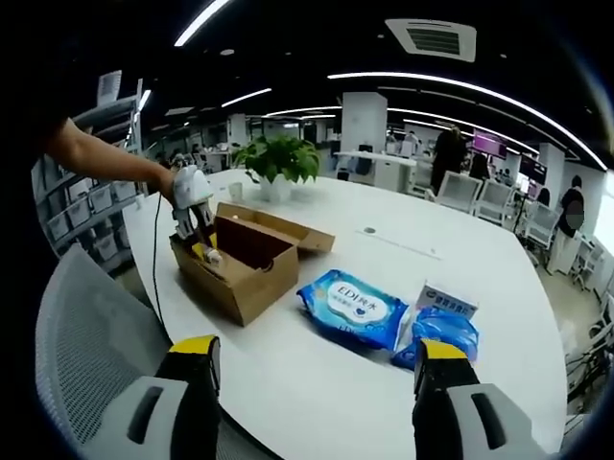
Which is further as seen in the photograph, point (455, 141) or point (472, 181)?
point (455, 141)

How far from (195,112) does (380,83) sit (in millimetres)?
5458

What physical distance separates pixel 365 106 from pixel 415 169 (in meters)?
3.26

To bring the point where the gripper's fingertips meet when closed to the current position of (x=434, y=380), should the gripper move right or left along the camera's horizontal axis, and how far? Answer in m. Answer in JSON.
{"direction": "right", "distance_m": 0.038}

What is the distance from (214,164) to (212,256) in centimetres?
602.0

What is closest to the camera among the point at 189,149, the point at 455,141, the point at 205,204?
the point at 205,204

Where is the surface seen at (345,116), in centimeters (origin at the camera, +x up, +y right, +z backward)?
(373.8, 85.7, -494.9)

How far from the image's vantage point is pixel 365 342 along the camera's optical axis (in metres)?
0.27

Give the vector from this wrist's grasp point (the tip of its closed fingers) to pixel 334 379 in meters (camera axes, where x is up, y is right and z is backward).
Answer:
(-0.130, 0.014, -0.111)

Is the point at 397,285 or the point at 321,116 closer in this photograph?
the point at 397,285

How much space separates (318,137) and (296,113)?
106.6 cm

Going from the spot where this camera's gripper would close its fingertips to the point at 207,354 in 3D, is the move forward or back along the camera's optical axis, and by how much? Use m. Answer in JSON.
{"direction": "back", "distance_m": 0.048}

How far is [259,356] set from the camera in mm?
267

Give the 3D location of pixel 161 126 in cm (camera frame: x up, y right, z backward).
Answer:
(364.0, -467.2, -398.0)

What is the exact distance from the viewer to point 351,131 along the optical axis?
506.7 cm

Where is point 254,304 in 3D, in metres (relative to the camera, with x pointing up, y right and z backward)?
(-0.097, -0.101, -0.316)

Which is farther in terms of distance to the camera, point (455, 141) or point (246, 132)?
point (246, 132)

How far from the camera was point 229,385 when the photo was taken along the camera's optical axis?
0.22 metres

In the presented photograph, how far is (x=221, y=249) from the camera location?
1.704 ft

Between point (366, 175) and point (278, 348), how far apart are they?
4846mm

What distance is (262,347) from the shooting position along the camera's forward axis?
281 mm

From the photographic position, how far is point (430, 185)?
8.250 feet

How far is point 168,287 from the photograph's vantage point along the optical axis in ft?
1.24

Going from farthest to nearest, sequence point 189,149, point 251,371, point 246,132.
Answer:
1. point 246,132
2. point 189,149
3. point 251,371

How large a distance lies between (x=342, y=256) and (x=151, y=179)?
480mm

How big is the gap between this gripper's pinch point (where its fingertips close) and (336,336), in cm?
19.9

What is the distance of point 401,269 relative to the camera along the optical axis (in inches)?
18.10
